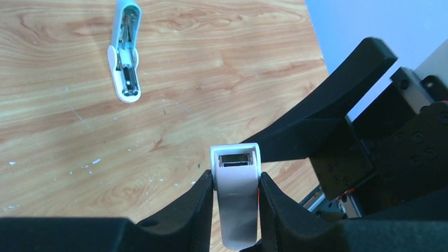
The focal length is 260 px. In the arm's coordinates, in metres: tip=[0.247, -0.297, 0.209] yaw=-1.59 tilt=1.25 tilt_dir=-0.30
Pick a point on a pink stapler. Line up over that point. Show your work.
Pink stapler: pixel (238, 200)
Spot straight below the gripper: (127, 194)
Gap right in the image ~ -0.005 m (as if seen from straight overhead; perspective puts the point's pixel right of the landing spot)
Gap up in the image ~ -0.015 m
Image right, in the arm's axes = (cos(yaw), sin(yaw)) = (cos(-1.59), sin(-1.59)) = (-0.019, -1.000)
Image up, in the arm's axes = (-sin(yaw), cos(yaw)) = (1.000, -0.019)
Move = gap right * image right + gap up * image up = -0.005 * (-0.019, -1.000) + (-0.015) * (1.000, -0.019) = (-0.015, 0.005) m
Goal = tip + move = (0.247, -0.297) + (-0.015, 0.005) = (0.232, -0.292) m
Length of the move = sqrt((-0.015)**2 + 0.005**2) = 0.016 m
Lined up to begin with (within 0.02 m)? 0.016 < 0.02, so yes
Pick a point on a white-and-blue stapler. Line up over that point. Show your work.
White-and-blue stapler: pixel (124, 53)
Spot straight below the gripper: (127, 194)
Gap right in the image ~ -0.034 m
Gap up in the image ~ 0.158 m
Image right, in the arm's axes = (cos(yaw), sin(yaw)) = (cos(-1.59), sin(-1.59)) = (-0.019, -1.000)
Image up, in the arm's axes = (-sin(yaw), cos(yaw)) = (1.000, -0.019)
Move = gap right * image right + gap up * image up = -0.034 * (-0.019, -1.000) + 0.158 * (1.000, -0.019) = (0.159, 0.031) m
Goal = tip + move = (0.247, -0.297) + (0.159, 0.031) = (0.406, -0.266) m
Length of the move = sqrt(0.159**2 + 0.031**2) = 0.162 m
Lined up to begin with (within 0.02 m)? 0.162 >= 0.02, so no
